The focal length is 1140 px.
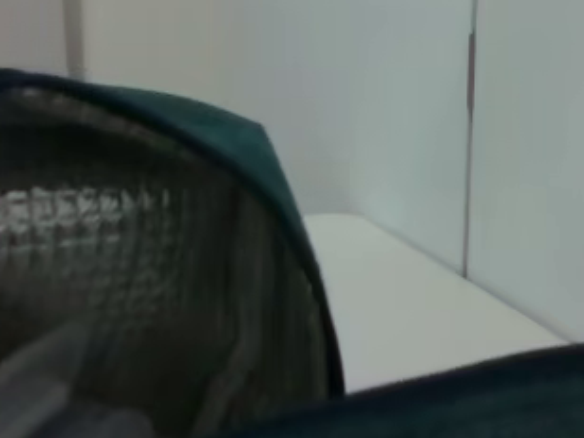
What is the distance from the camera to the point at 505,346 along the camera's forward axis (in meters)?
0.570

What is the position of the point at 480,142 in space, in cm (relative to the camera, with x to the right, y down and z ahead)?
(10.1, -4.1, 60.5)

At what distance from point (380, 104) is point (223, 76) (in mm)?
254

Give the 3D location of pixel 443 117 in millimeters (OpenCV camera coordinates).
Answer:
(84, -56, 633)

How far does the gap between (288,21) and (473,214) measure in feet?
0.796

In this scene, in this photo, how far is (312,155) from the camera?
31.20 inches

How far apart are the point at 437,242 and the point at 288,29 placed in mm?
218

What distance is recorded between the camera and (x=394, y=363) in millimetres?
553

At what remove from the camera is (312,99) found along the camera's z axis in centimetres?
77.8

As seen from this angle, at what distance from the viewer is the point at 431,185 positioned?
65.7cm

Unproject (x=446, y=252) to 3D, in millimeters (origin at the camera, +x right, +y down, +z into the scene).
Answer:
(89, 19, 657)

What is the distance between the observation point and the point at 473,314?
0.606 meters

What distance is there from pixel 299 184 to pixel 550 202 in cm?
28.8

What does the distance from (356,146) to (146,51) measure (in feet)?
1.354

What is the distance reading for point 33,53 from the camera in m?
1.357

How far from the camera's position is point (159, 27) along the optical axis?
1.043 meters

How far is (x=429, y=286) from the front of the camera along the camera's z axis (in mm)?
642
